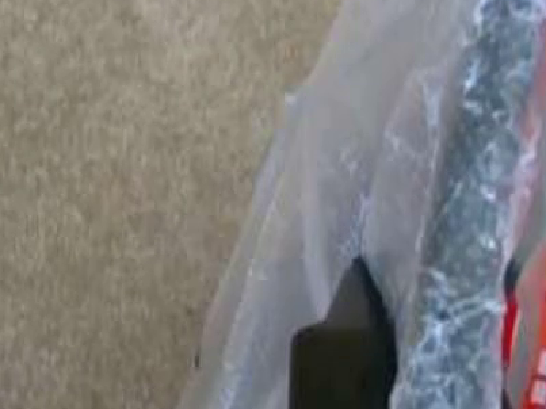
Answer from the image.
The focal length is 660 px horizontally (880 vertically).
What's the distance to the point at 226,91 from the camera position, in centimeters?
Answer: approx. 47.1cm
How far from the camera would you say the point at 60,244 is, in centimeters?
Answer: approx. 39.5cm
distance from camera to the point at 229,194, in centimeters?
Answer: approx. 43.9cm
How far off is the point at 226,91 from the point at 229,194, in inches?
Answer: approx. 2.5in
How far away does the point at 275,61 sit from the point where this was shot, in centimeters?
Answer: approx. 49.3cm
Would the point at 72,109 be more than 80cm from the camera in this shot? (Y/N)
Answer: N
